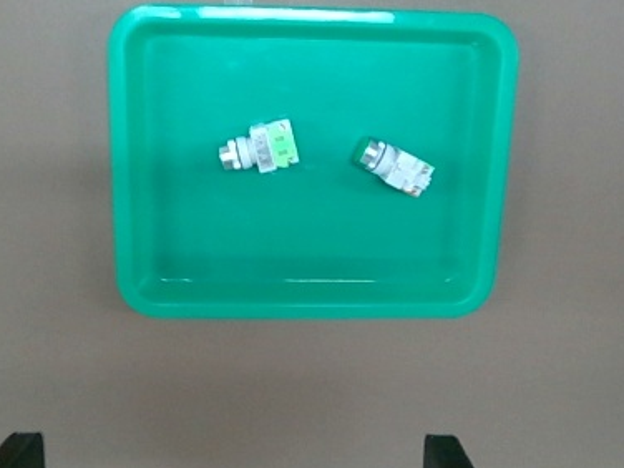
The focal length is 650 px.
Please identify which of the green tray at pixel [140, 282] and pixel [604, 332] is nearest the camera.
The green tray at pixel [140, 282].
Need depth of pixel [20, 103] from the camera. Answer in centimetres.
52.1 centimetres.
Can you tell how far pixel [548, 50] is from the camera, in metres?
0.560 metres.
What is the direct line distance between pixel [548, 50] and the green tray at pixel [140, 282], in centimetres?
40.6 centimetres.
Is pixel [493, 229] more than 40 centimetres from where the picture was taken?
Yes.
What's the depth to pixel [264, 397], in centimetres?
62.5 centimetres.
